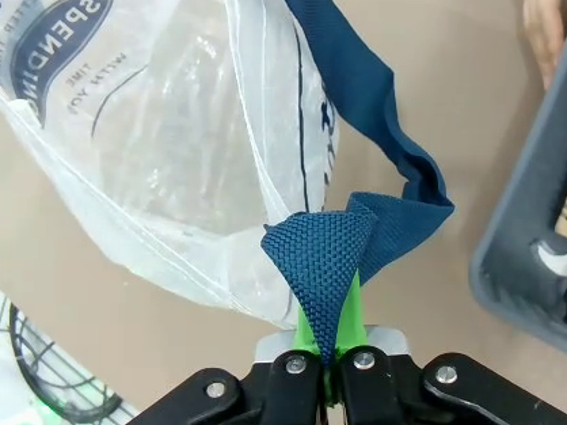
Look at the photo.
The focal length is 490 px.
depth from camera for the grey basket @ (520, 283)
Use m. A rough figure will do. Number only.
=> 0.37
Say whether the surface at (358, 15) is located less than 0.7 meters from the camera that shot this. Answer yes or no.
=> Yes.
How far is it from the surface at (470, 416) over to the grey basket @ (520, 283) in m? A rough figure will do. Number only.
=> 0.32
